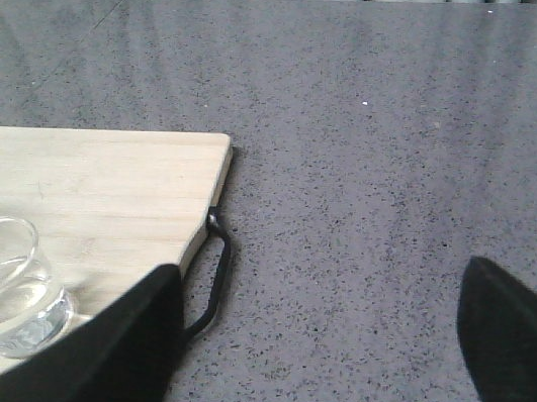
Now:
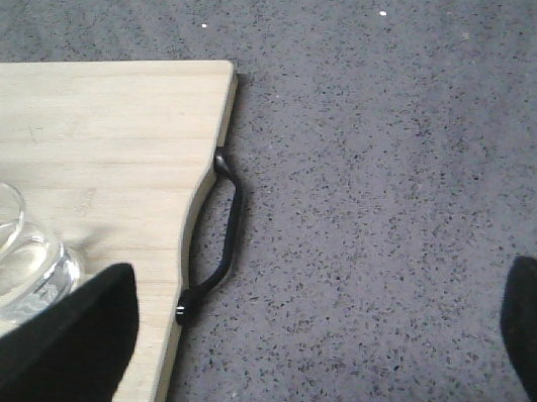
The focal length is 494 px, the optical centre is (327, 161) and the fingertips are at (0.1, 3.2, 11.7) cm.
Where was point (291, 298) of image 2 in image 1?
[271, 347]
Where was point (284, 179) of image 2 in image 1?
[270, 239]
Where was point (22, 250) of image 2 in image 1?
[22, 287]
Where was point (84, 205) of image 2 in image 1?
[83, 252]
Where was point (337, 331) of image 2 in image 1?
[312, 379]
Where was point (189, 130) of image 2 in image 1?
[186, 191]
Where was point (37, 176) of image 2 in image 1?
[42, 225]
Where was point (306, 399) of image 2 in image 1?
out of view
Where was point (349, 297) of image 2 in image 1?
[325, 347]
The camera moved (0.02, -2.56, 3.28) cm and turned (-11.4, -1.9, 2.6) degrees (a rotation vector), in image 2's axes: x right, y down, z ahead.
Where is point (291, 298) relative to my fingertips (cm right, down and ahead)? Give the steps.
Same point in image 1: (271, 347)
Lens distortion: small
Corrected for the turn = (271, 347) rotated by (11.4, 1.9, -2.6) degrees = (296, 243)
Disparity in y = 243 - 298 = -55 px
Pixels from centre = 243 - 161 = 82 px
Depth = (focal length * move down - pixels from centre * move ahead) / disparity = (494 * (-2.56) - 82 * 3.28) / (-55) = (-1264.64 - 268.96) / (-55) = -1533.6 / (-55) = 27.9 cm
Right of the camera = (x - centre x) * depth / focal length = (291 - 327) * 27.9 / 494 = -2.0 cm
Down from the camera = (y - centre y) * depth / focal length = (298 - 161) * 27.9 / 494 = 7.7 cm
From the fingertips = (right, down, depth) - fingertips = (-2.0, 7.7, 27.9) - (0.1, 3.2, 11.7) = (-2.1, 4.5, 16.2) cm
Between the fingers? no
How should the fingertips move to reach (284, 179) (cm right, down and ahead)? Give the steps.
Same point in image 1: (270, 239)
Lens distortion: small
Corrected for the turn = (270, 239) rotated by (11.4, 1.9, -2.6) degrees = (288, 142)
Disparity in y = 142 - 179 = -37 px
Pixels from centre = 142 - 161 = -19 px
Depth = (focal length * move down - pixels from centre * move ahead) / disparity = (494 * (-2.56) - (-19) * 3.28) / (-37) = (-1264.64 - (-62.32)) / (-37) = -1202.32 / (-37) = 32.5 cm
Right of the camera = (x - centre x) * depth / focal length = (284 - 327) * 32.5 / 494 = -2.8 cm
Down from the camera = (y - centre y) * depth / focal length = (179 - 161) * 32.5 / 494 = 1.2 cm
From the fingertips = (right, down, depth) - fingertips = (-2.8, 1.2, 32.5) - (0.1, 3.2, 11.7) = (-2.9, -2.0, 20.8) cm
Between the fingers? no
